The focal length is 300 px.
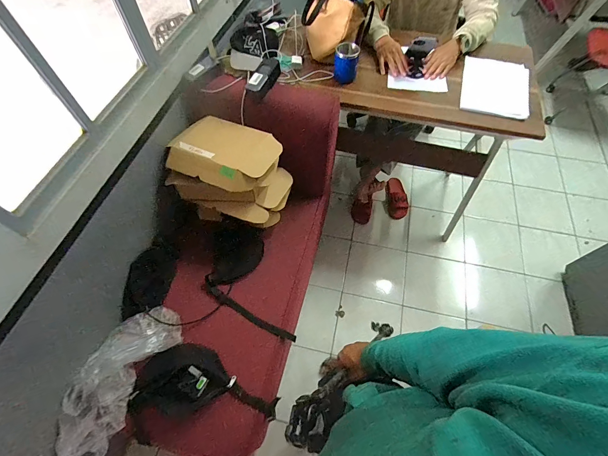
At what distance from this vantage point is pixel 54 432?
2.681 ft

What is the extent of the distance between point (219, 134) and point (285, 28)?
0.610 m

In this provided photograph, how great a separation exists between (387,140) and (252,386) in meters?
1.273

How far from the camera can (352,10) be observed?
1016mm

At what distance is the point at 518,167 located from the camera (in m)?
1.765

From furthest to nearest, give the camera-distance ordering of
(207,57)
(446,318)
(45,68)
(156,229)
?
(446,318) > (207,57) > (156,229) > (45,68)

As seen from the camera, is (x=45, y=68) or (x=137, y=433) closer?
(x=45, y=68)

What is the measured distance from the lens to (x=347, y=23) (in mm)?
1039

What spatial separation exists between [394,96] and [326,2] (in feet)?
1.299

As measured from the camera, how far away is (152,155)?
972 mm

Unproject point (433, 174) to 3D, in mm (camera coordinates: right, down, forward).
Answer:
(712, -291, 1668)

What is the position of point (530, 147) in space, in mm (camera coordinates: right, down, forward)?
(1411, -503, 1885)

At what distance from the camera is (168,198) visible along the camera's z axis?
1.034 metres

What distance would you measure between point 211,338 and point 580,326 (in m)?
1.658

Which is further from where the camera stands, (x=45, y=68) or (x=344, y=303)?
(x=344, y=303)

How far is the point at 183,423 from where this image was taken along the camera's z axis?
0.859m

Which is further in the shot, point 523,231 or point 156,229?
point 523,231

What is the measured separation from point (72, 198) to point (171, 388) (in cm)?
58.3

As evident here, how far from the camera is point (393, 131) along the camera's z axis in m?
1.528

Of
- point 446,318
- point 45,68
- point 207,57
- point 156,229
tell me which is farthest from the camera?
point 446,318

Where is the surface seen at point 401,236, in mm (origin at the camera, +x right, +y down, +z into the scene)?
(529, 47, 1644)

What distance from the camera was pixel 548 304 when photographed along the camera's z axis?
1463 mm

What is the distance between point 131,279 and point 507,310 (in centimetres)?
175.6
